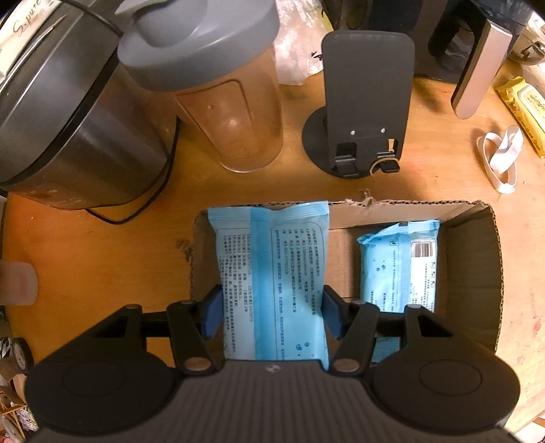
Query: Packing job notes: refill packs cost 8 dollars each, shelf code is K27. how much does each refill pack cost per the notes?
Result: Each refill pack costs 8 dollars.
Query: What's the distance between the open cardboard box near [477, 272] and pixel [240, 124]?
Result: 222 millimetres.
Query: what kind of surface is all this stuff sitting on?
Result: It's sitting on an orange-brown wooden surface.
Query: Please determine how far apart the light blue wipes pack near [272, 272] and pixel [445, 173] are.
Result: 231 millimetres.
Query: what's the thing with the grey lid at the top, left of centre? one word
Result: Bottle
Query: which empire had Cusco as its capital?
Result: The Inca Empire
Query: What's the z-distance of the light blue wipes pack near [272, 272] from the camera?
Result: 130 millimetres.
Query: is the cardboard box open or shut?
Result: The cardboard box is open.
